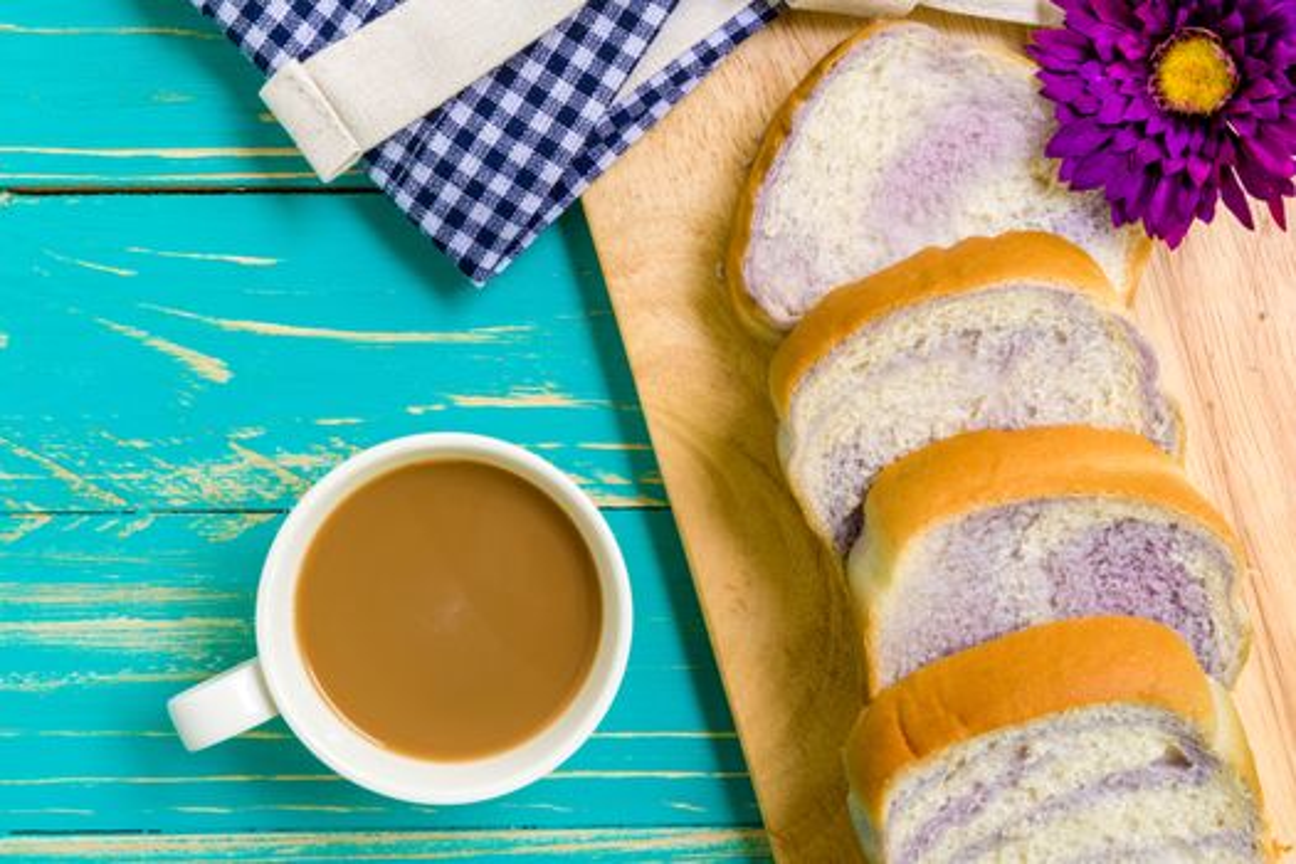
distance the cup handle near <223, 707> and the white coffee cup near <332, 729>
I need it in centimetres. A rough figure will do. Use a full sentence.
Between the cup handle near <223, 707> and the white coffee cup near <332, 729>, the distance is 3 centimetres.
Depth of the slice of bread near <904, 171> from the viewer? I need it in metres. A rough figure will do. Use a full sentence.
Looking through the camera, the slice of bread near <904, 171> is about 0.56 metres away.
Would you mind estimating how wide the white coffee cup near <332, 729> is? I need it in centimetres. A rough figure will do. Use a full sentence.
A grasp on the white coffee cup near <332, 729> requires a jaw opening of about 8 centimetres.
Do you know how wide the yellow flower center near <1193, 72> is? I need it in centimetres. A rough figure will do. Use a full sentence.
The breadth of the yellow flower center near <1193, 72> is about 2 centimetres.
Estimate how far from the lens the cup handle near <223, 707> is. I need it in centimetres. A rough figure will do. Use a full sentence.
Along the camera's viewing axis, the cup handle near <223, 707> is 52 centimetres out.
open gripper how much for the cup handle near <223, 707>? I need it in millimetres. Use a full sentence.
From the image, the width of the cup handle near <223, 707> is estimated at 13 millimetres.
